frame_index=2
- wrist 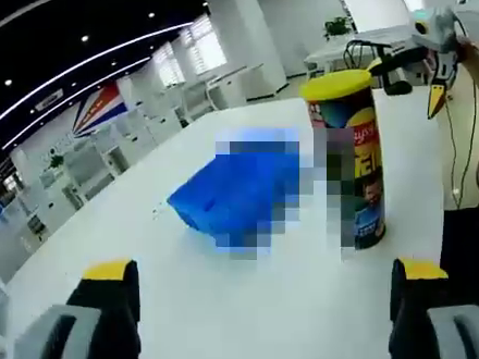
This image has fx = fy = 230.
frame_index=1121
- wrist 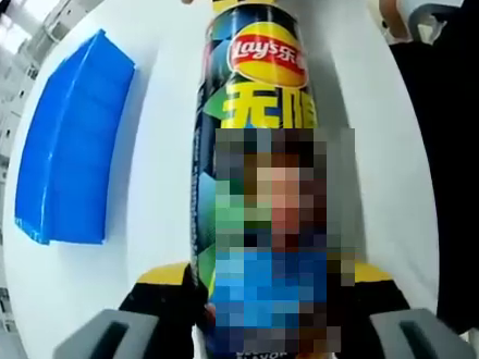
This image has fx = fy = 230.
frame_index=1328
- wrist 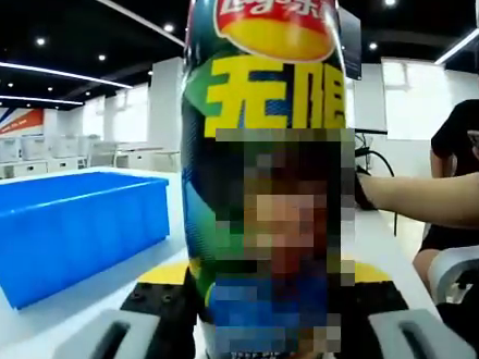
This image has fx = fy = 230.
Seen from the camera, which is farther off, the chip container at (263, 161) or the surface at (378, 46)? Probably the surface at (378, 46).
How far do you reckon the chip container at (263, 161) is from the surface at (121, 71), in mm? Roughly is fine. Just about 5838 millimetres.
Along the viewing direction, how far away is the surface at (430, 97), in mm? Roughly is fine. Maybe 3356 millimetres.
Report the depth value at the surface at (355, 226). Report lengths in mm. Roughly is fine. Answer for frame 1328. It's about 288 millimetres away.
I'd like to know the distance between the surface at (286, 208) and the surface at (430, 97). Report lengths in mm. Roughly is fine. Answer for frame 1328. 5440 millimetres
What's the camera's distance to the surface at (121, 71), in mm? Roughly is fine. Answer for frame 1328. About 4496 millimetres from the camera.
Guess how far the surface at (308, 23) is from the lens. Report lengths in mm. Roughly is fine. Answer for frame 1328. Maybe 54 millimetres.
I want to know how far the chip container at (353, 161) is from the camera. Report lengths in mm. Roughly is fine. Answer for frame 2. 192 millimetres, roughly.
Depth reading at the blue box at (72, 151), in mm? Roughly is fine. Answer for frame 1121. 174 millimetres, roughly.
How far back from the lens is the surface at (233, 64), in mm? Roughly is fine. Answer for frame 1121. Estimated at 97 millimetres.
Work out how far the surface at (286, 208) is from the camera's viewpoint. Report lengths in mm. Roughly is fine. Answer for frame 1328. The surface at (286, 208) sits about 61 millimetres away.
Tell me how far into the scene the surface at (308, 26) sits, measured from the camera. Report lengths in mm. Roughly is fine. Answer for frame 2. I'd estimate 3813 millimetres.
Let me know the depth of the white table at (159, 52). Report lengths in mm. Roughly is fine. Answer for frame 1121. The white table at (159, 52) sits about 237 millimetres away.
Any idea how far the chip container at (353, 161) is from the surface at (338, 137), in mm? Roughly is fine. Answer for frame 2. I get 28 millimetres.
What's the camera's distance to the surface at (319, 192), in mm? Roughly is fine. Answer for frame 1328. It's about 61 millimetres away.
